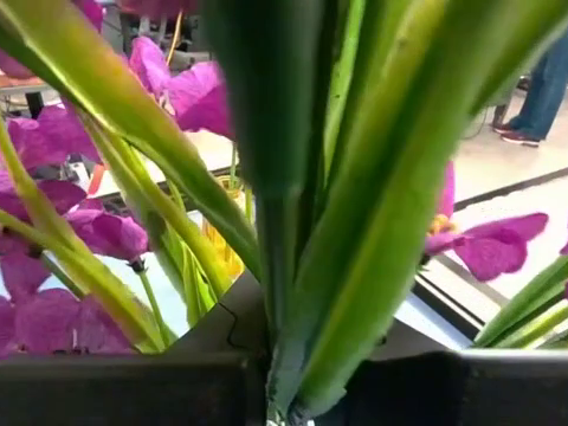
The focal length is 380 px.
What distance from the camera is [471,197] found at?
7.644 ft

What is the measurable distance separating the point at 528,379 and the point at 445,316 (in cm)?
41.4

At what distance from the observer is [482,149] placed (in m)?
2.935

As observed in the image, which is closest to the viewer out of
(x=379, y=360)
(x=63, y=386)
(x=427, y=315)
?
(x=63, y=386)

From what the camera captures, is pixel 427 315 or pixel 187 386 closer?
pixel 187 386

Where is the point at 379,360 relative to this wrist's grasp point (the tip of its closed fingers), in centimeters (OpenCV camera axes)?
(1.3, 0.4, -5.2)

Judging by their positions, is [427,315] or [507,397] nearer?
[507,397]

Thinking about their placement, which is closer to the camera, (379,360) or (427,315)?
(379,360)

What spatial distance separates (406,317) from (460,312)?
5.3 centimetres

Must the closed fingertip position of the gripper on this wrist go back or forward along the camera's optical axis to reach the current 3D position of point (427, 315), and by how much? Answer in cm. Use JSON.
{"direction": "forward", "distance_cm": 30.5}

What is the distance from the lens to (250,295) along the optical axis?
0.079 meters

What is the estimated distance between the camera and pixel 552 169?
8.896 ft

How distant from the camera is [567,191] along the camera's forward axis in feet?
8.136

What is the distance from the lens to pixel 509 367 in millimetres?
37

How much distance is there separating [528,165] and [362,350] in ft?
10.419

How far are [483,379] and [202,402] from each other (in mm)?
26

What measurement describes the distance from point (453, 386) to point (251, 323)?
3.6 centimetres

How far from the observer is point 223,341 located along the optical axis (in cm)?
6.1

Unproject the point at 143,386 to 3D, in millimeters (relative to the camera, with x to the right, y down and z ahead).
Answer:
(-12, 15, 33)

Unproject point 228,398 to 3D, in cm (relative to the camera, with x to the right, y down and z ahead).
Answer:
(-0.5, 1.7, 3.4)

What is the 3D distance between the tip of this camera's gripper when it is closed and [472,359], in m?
0.074

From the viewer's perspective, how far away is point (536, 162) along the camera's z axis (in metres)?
2.794

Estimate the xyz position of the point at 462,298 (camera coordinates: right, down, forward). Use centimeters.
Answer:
(18.7, 9.0, 42.1)

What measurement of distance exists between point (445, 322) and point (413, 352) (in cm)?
38.8

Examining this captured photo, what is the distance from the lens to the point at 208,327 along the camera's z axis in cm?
6.5

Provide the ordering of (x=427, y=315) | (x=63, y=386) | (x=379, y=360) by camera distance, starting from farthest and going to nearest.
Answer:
(x=427, y=315) → (x=379, y=360) → (x=63, y=386)

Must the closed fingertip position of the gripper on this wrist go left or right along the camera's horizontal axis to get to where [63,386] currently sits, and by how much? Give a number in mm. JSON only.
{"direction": "left", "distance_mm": 21}
